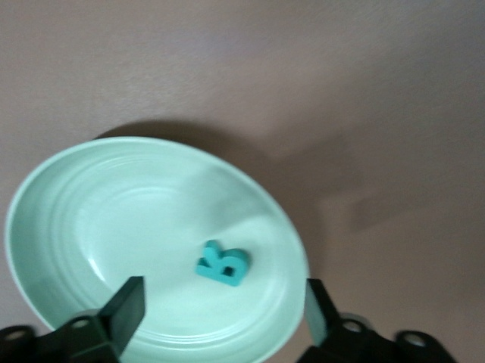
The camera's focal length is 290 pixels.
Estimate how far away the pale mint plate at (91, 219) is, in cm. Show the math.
Real size ≈ 19.2 cm
Opposite edges: (5, 249), (304, 249)
Size in the image = 304 − 5 = 299 px
Depth = focal length × real size ÷ size in the image = 290 × 19.2 ÷ 299 = 18.6 cm
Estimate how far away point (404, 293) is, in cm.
21.6
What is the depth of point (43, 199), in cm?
18.9
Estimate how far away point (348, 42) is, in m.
0.154
